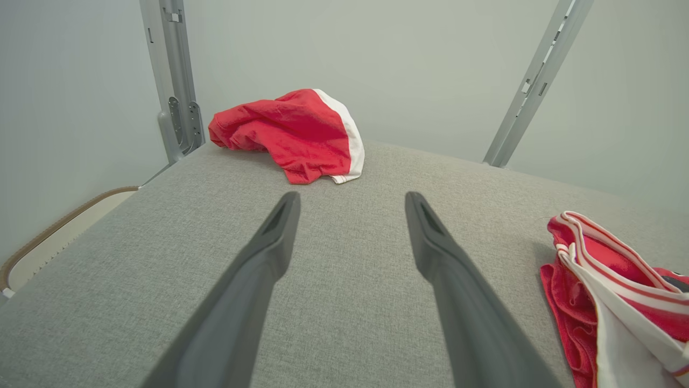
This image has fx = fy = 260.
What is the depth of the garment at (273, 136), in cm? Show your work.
True size: about 22.3 cm
Edge pixels: (210, 136), (359, 136)
Size in pixels = 359 - 210 = 149 px
Distance from the camera = focal length * true size / size in pixels = 260 * 22.3 / 149 = 38.9 cm
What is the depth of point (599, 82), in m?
0.662
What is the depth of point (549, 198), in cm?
42.2
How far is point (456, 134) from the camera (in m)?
0.800
